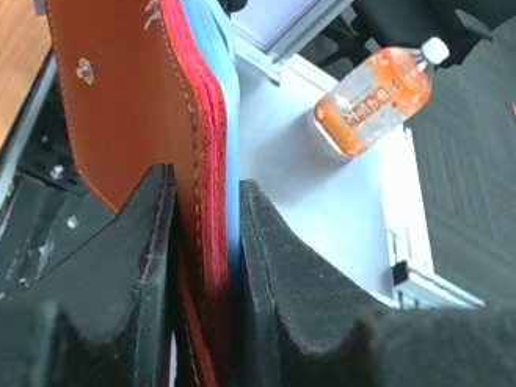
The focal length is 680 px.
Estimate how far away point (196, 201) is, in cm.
11.8
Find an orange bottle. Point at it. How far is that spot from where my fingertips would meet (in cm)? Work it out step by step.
Where the fingertips would meet: pixel (211, 180), depth ≈ 14.9 cm
Orange bottle: pixel (380, 96), depth ≈ 89.1 cm
Ahead = object depth - fingertip depth = 89.1 - 14.9 = 74.2 cm
Right of the fingertips ≈ 21.9 cm
Down from the fingertips ≈ -1.8 cm
Total distance = √(ahead² + right² + down²) = √(74.2² + 21.9² + (-1.8)²) = 77.4 cm
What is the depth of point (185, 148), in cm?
12.3
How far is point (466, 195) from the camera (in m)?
2.98
